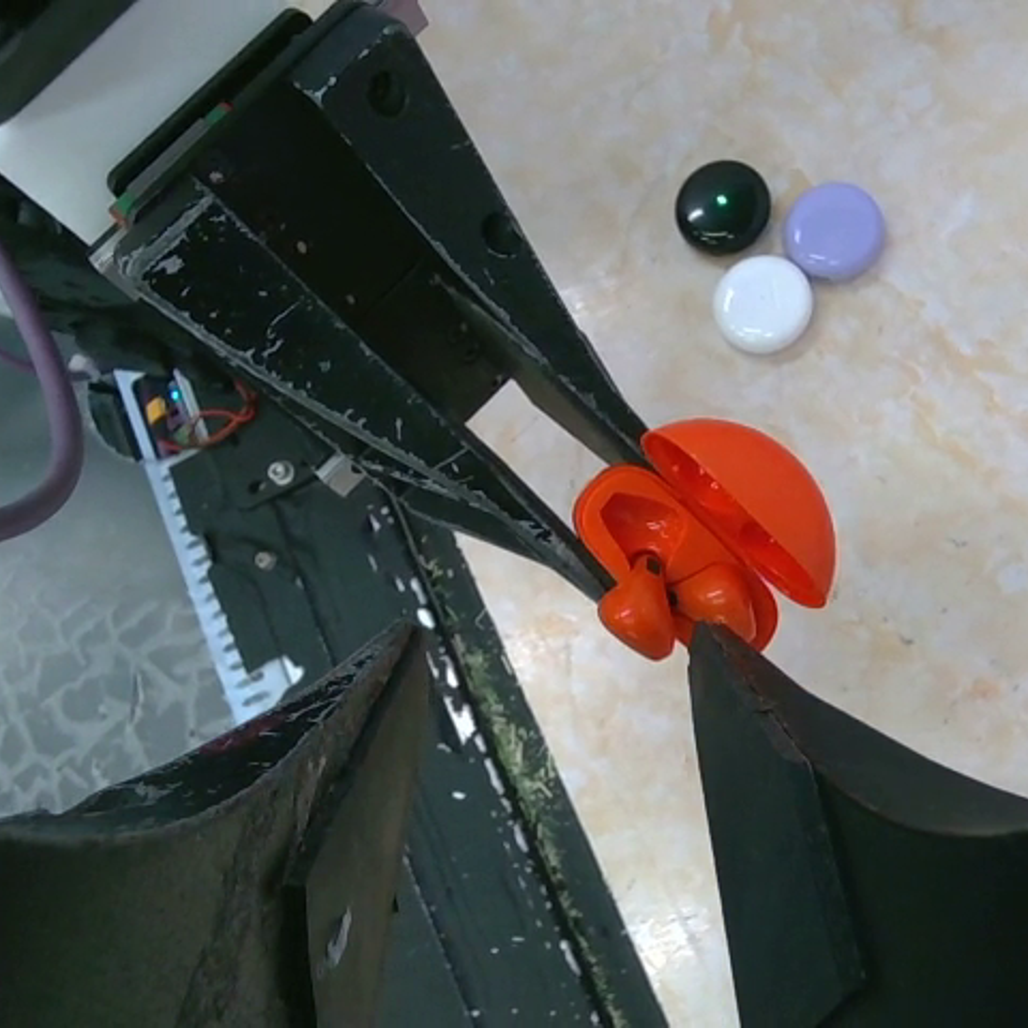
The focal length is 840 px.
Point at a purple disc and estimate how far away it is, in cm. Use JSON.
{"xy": [834, 225], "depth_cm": 41.4}
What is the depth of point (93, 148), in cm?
14.8
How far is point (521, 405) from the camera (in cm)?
45.7
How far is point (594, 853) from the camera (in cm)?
42.9
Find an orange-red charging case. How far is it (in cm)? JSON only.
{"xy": [729, 512], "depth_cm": 16.1}
